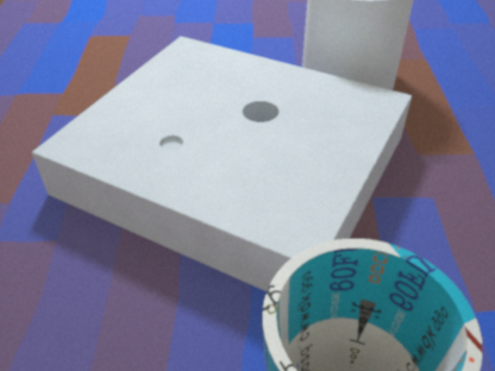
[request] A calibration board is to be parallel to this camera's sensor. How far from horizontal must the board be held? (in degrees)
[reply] 46°
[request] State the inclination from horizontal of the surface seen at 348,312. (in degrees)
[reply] 83°
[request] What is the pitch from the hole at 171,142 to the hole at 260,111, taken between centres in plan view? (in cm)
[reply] 7cm
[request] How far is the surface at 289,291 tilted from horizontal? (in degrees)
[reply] 88°
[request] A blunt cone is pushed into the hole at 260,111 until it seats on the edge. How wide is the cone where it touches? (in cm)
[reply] 3cm
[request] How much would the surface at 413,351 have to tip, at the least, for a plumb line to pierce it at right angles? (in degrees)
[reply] 83°
